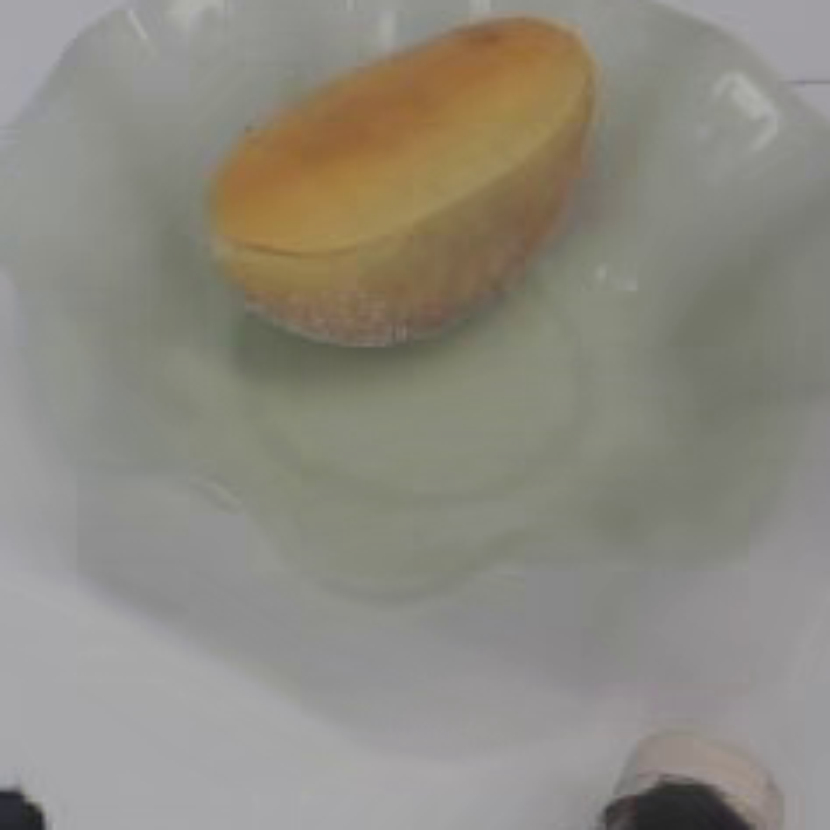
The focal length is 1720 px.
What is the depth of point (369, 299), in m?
0.409
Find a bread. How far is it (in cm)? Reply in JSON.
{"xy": [397, 197], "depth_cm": 40.2}
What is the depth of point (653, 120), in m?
0.455
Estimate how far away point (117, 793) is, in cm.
36.8
